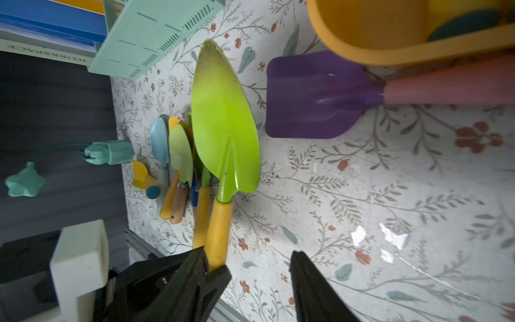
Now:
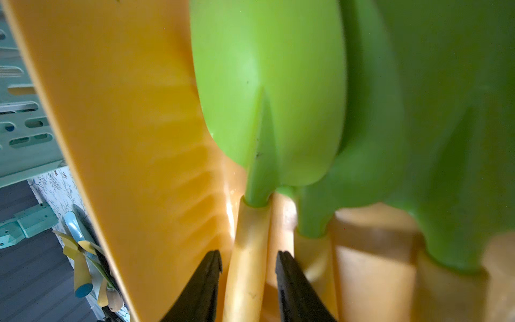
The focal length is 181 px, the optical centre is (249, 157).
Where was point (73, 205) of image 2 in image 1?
[159, 118]
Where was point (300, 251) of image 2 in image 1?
moved
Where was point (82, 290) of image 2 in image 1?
[152, 191]
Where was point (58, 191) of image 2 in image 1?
[147, 113]
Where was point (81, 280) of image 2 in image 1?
[152, 185]
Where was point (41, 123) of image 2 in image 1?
out of view
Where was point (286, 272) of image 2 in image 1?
on the gripper
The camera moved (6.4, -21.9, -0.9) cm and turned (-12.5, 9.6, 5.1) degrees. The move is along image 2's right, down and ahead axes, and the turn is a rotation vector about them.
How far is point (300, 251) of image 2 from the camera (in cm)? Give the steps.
In image 1: it moved, so can't triangulate
Depth by eye ≈ 8.0 cm
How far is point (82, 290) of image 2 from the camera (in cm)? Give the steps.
In image 1: (152, 191)
Lens distortion: small, but non-square pixels can throw off triangulation
Depth by eye ≈ 32.7 cm
